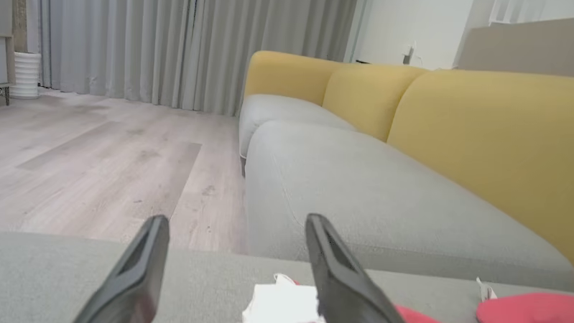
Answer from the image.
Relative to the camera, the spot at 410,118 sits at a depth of 5.0ft.
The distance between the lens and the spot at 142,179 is 5.0ft.
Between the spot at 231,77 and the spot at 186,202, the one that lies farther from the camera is the spot at 231,77.
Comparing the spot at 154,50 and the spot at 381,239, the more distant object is the spot at 154,50.
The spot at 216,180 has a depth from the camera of 5.6ft.
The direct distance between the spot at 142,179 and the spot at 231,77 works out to 7.4ft.
